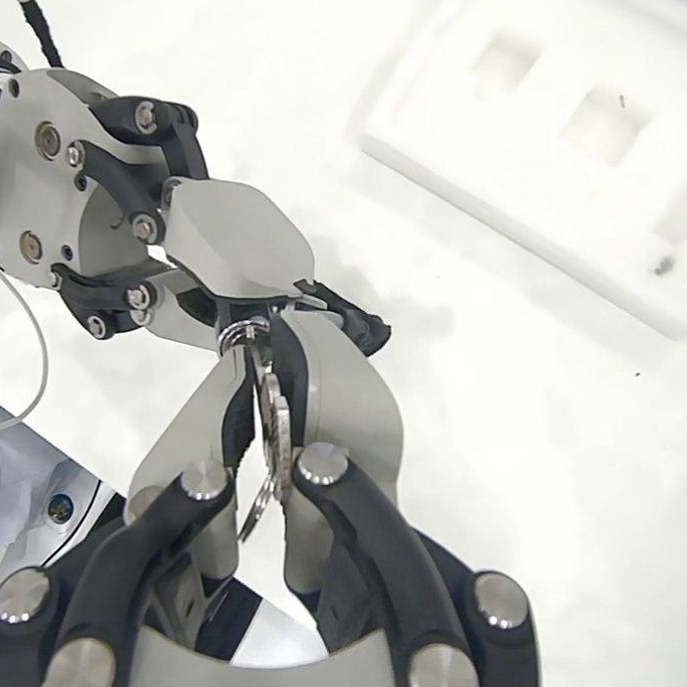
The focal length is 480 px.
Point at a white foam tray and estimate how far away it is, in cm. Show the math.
Position in the image: (579, 110)
Opposite edges: (530, 249), (680, 3)
Span in pixels = √((680 - 530)² + (249 - 3)²) = 288 px
Physical span ≈ 22.0 cm
Distance from the camera = focal length · physical span / span in pixels = 480 · 22.0 / 288 = 36.7 cm
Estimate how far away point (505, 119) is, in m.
0.370
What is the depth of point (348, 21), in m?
0.434
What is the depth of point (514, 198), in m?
0.367
